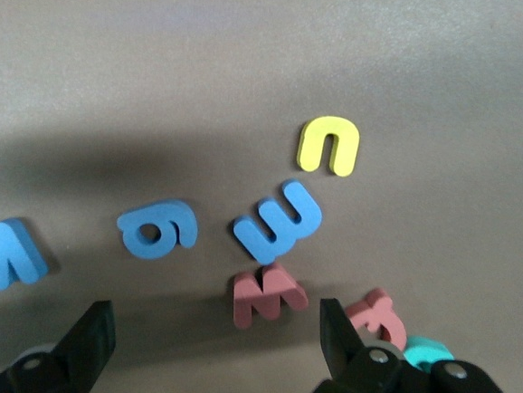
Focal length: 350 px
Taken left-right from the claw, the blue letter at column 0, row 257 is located 9.8 cm to the left.
